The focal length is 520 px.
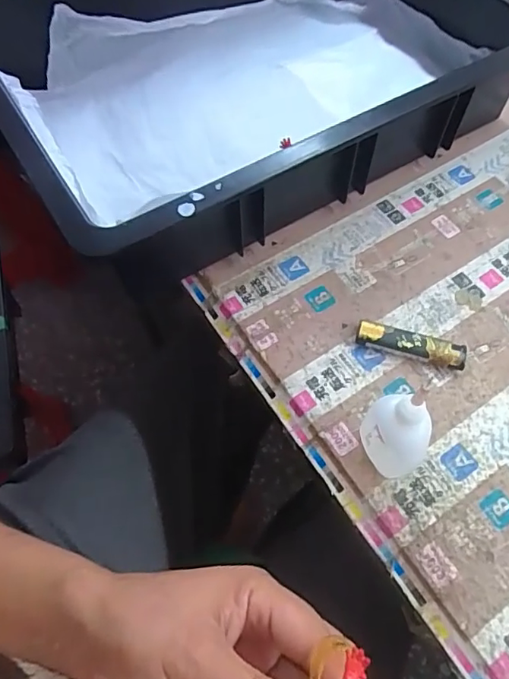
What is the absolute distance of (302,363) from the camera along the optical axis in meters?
0.382

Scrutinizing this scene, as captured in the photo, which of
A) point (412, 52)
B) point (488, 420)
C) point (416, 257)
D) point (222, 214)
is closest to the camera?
point (488, 420)

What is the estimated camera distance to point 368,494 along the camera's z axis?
33.7 cm

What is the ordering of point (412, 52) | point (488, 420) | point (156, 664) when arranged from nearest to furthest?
point (156, 664)
point (488, 420)
point (412, 52)

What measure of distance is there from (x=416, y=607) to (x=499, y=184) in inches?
14.03

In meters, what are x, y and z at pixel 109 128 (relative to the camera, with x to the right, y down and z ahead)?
(-0.140, -0.206, 0.510)

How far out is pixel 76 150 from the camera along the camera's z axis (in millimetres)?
495

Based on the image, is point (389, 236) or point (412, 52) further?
point (412, 52)

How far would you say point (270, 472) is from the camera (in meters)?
1.075

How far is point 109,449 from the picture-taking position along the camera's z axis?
51.2 centimetres

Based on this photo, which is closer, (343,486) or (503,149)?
(343,486)

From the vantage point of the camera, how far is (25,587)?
27.9cm

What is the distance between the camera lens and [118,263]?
44.30 inches

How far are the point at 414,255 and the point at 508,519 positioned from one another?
0.693ft

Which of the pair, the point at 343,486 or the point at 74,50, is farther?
the point at 74,50

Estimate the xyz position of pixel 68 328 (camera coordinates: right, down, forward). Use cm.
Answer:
(-42.2, -2.9, 122.3)

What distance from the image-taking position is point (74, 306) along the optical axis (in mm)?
1215

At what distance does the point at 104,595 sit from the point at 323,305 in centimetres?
24.5

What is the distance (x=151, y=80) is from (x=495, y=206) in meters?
0.361

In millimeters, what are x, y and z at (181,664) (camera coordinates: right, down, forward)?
(-30, 136, 227)

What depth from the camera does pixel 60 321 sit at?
1.232 metres

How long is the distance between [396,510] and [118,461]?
0.281 metres

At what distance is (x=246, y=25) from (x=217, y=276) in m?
0.330
